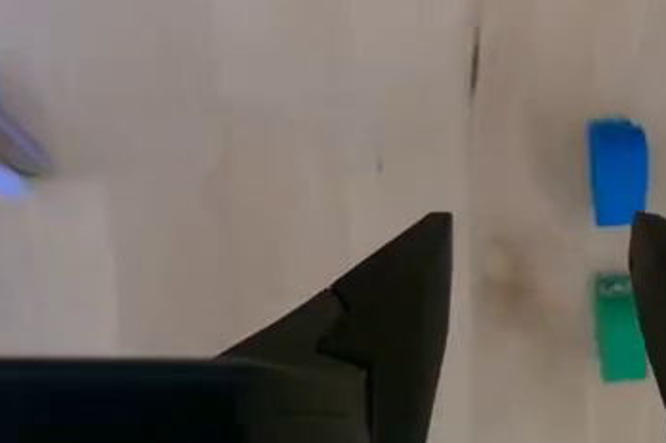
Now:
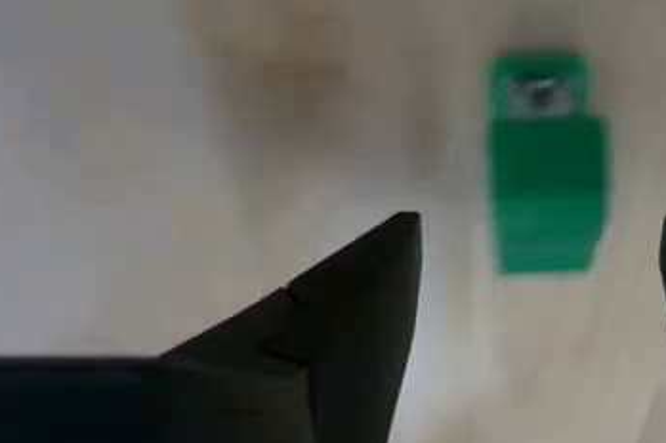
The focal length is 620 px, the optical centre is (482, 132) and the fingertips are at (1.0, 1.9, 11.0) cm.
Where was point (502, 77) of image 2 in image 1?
[599, 286]
